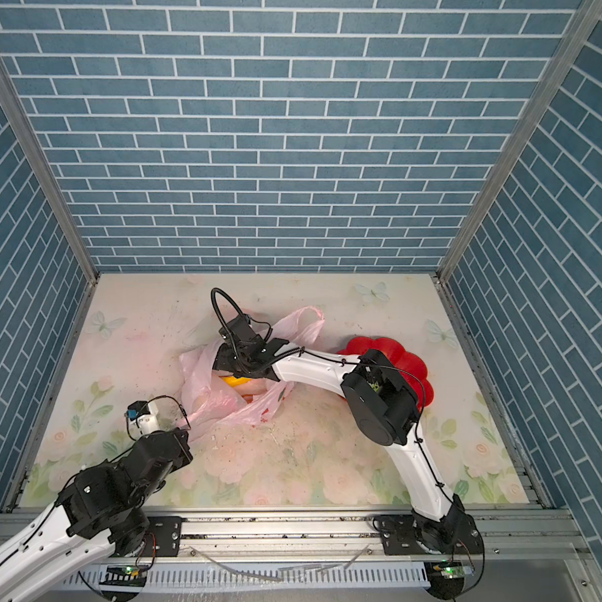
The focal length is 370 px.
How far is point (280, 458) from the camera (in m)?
0.859
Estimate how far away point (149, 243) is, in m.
1.185
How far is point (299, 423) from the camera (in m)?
0.910
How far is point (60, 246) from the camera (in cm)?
108.5
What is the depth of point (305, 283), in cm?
121.5
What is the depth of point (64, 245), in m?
1.113
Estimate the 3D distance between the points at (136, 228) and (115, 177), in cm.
17.0
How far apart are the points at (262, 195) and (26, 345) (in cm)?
72.7
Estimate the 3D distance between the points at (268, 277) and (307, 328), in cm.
42.1
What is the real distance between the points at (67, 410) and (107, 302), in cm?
35.8
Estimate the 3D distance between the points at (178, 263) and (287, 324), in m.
0.518
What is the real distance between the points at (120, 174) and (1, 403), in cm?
63.1
